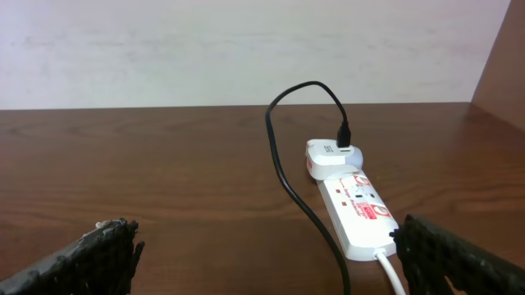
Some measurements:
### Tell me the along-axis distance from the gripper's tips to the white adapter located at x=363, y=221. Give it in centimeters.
Roughly 15.7cm.

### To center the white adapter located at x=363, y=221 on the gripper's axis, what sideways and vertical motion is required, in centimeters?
Right: 11.1cm and down: 12.3cm.

